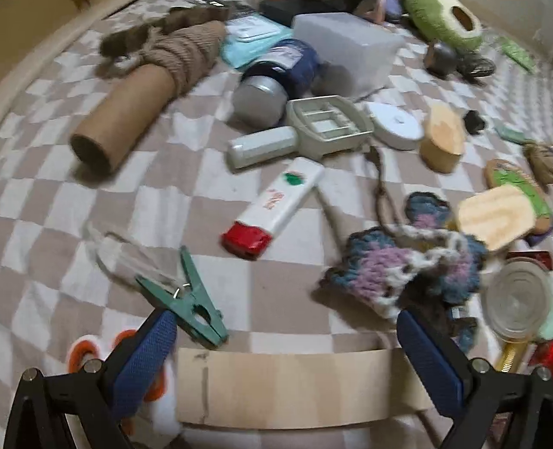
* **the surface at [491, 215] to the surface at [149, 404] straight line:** 23 centimeters
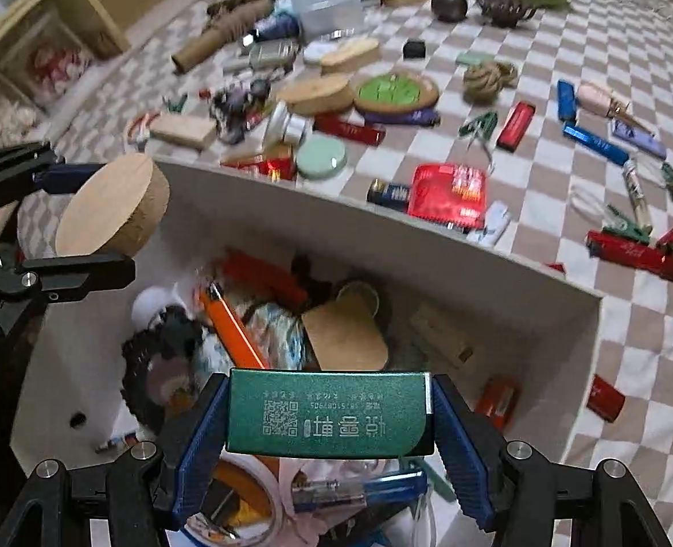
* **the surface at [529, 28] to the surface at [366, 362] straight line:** 55 centimeters
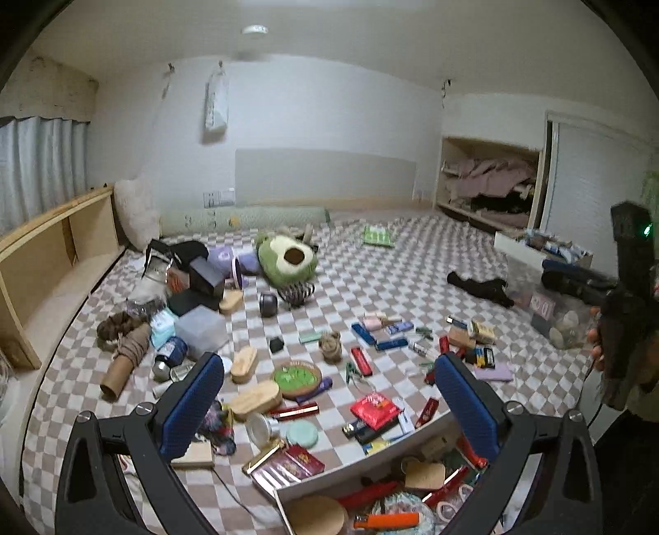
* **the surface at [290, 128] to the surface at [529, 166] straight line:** 140 centimeters
